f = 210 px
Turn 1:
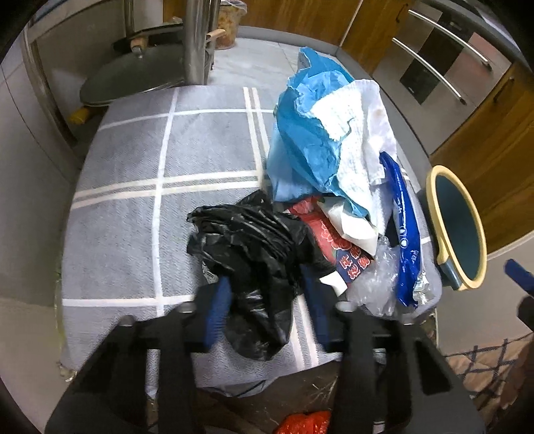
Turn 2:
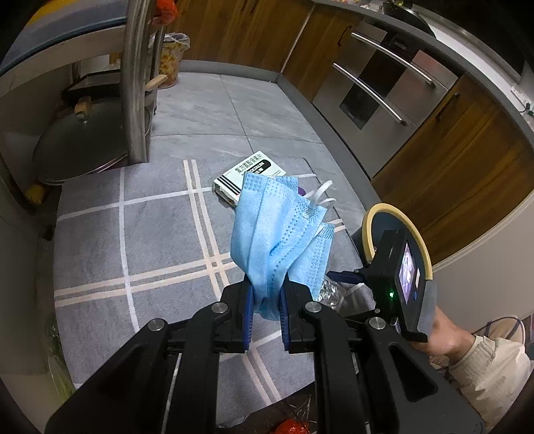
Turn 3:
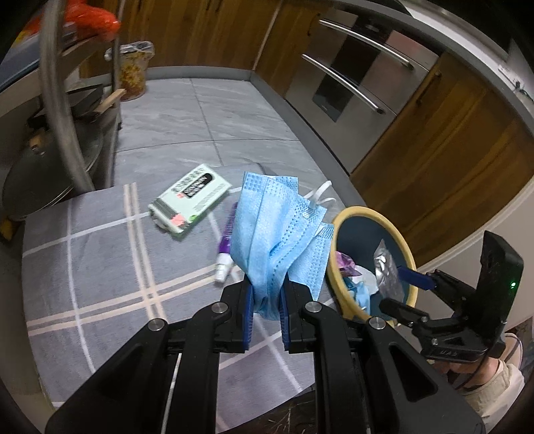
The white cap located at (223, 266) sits twenty-six centimetres from the camera.
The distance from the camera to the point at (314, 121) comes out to eighty-five centimetres.
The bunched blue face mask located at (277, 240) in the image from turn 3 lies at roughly ten centimetres from the camera.
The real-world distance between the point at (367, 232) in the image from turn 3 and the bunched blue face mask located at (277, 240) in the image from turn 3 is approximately forty-two centimetres.
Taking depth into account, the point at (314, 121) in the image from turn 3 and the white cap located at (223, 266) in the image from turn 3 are eighty-three centimetres apart.
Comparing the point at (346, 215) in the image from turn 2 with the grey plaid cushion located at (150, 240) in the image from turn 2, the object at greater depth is the point at (346, 215) in the image from turn 2.
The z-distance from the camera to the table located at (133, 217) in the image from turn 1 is eighteen centimetres.
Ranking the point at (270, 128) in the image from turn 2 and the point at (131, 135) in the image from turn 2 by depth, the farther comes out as the point at (270, 128) in the image from turn 2.
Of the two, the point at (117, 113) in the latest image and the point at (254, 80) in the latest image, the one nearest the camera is the point at (117, 113) in the latest image.
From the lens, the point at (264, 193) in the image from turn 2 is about eleven centimetres away.
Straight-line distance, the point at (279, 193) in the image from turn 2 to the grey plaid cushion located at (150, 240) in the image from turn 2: twenty-two centimetres.
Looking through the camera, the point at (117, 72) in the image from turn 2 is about forty-three centimetres away.
